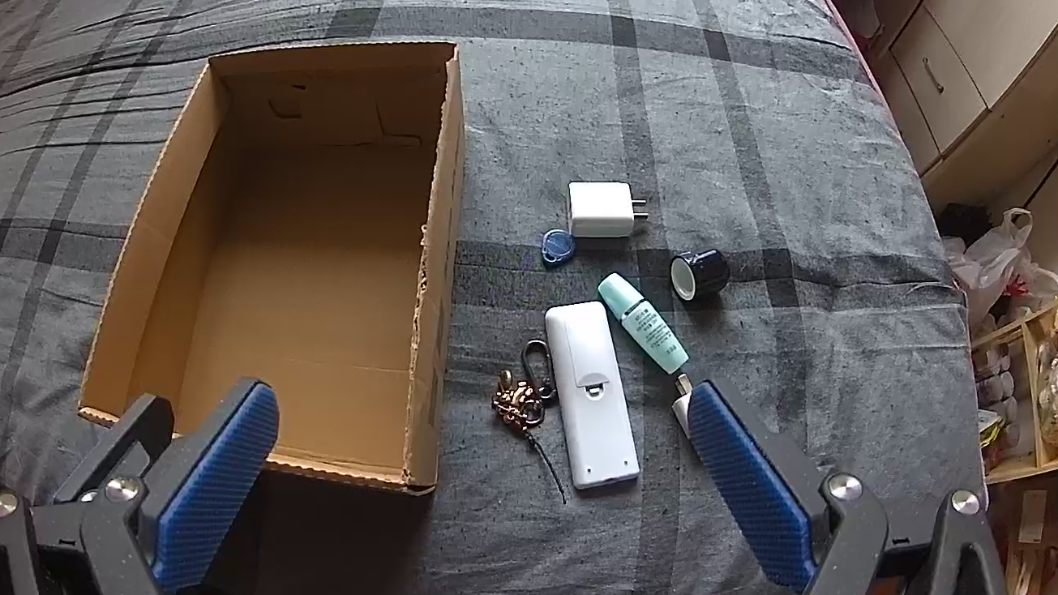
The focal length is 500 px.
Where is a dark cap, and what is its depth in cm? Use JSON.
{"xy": [700, 275], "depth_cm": 35.2}
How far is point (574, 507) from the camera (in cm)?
30.3
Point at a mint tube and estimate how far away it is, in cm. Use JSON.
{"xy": [643, 323], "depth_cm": 34.9}
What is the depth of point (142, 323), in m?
0.287
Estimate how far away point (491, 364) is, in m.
0.359
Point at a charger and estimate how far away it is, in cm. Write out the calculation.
Position in the image: (601, 209)
Endpoints: (607, 181), (607, 238)
Apparent span = 238 − 181 = 57 px
Physical span ≈ 4.7 cm
Distance from the camera = focal length × physical span ÷ apparent span = 500 × 4.7 ÷ 57 = 41.2 cm
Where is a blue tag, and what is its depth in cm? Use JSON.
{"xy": [557, 246], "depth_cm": 39.6}
